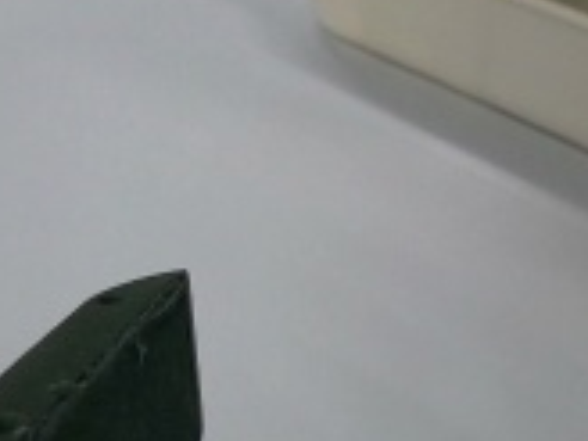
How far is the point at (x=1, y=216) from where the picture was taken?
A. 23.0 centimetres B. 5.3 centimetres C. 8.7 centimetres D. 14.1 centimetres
A
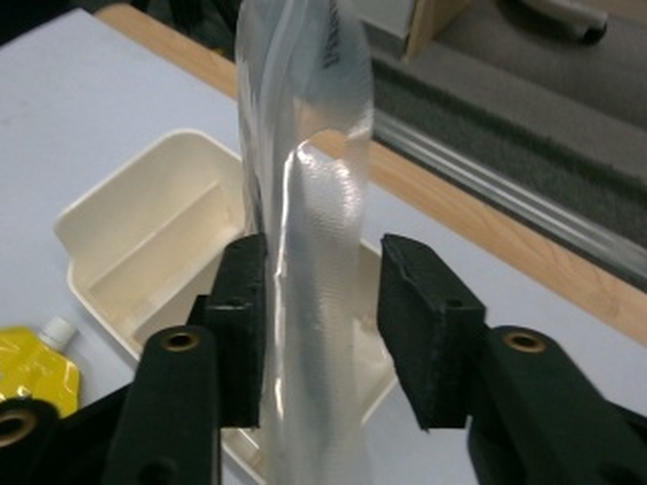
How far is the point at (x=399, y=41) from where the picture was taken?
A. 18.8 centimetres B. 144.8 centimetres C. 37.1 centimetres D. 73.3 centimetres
B
